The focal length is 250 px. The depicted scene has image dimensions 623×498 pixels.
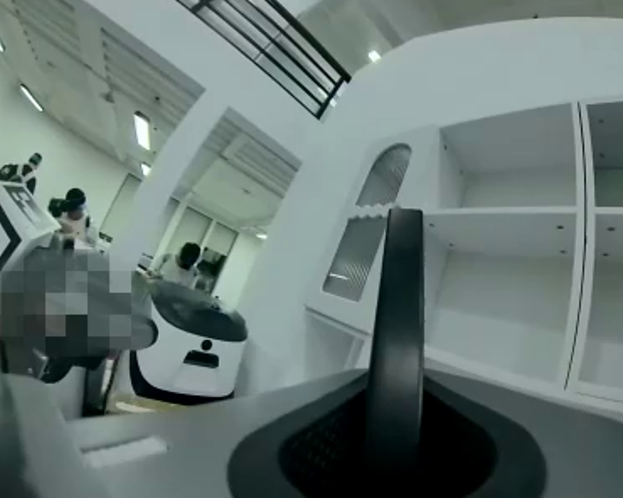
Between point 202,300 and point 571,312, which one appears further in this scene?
point 202,300

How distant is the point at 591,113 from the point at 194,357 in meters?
1.74

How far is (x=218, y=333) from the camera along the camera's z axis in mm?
1304

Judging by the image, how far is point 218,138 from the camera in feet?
9.26

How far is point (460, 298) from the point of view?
655 millimetres

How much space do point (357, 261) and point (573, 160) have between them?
0.74 m

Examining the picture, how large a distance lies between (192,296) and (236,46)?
2243 millimetres

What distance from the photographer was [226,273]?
7212 mm

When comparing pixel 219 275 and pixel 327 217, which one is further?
pixel 219 275

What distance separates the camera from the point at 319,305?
30.44 inches

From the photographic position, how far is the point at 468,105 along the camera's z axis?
0.96 m

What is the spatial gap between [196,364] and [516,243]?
1422 millimetres

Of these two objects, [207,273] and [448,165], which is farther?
[207,273]

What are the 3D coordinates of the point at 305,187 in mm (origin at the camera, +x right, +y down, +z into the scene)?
(-55, -473, 2006)

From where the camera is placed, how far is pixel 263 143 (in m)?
2.35

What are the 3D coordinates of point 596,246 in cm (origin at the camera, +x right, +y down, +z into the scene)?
(60.9, -0.4, 33.1)

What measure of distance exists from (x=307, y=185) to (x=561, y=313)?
1.82m

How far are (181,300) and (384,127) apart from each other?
1491mm

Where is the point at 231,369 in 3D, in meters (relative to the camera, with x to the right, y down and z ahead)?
(-0.447, 0.626, 1.344)

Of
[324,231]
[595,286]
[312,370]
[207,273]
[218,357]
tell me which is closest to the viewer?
[595,286]

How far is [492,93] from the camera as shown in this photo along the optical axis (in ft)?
2.83

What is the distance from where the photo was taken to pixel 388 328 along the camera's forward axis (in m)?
0.08

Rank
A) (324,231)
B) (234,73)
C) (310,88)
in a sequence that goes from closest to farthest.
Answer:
(324,231), (234,73), (310,88)
